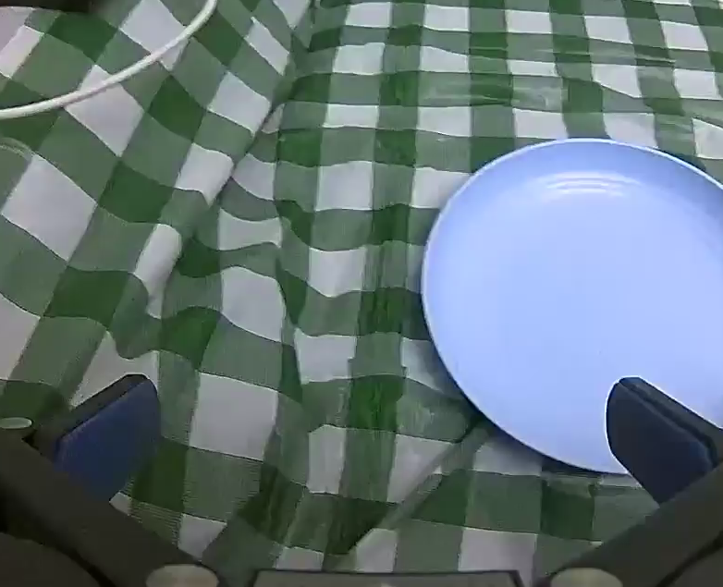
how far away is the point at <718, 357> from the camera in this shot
12.6 in
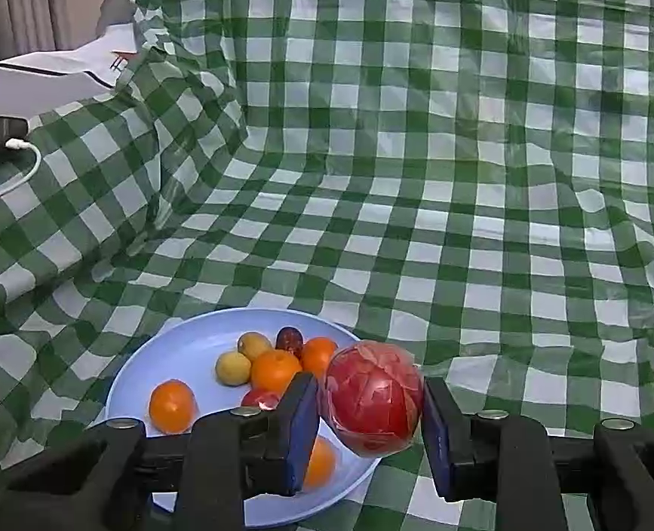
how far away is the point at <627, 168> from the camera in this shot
23.9 in
